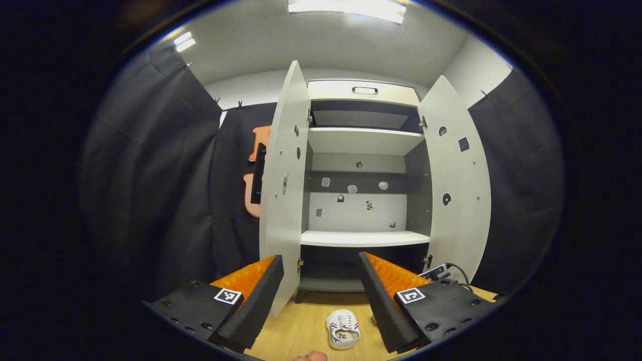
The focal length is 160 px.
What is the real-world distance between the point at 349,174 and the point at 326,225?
0.988 feet

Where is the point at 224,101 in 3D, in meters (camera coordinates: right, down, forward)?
(-1.270, -1.254, 1.609)

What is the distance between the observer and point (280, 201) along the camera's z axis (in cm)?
33.0

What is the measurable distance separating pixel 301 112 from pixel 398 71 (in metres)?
2.09

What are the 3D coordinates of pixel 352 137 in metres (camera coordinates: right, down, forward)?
(0.133, -0.212, 0.608)

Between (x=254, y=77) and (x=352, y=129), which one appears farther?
(x=254, y=77)

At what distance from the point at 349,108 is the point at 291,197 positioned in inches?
21.23

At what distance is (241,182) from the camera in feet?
3.25

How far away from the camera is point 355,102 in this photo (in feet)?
1.95

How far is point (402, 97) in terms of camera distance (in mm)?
543

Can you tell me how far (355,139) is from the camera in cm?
62.7

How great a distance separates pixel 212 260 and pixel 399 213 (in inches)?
47.53

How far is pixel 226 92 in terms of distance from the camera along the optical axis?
1.63 metres

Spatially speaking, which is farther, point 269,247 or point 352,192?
point 352,192

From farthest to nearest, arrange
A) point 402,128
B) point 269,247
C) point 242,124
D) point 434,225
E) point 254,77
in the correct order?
point 254,77 → point 242,124 → point 402,128 → point 434,225 → point 269,247

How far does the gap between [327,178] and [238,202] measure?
64.5cm

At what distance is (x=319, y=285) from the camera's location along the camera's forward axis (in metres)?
0.48

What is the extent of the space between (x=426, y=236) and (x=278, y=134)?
2.003 feet

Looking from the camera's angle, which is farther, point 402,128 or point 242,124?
point 242,124

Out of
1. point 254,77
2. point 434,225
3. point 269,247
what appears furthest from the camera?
point 254,77

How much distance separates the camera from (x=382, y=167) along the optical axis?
0.76 m

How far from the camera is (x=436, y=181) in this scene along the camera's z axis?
0.44 meters

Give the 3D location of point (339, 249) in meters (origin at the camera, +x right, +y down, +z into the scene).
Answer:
(0.097, 0.360, 0.706)
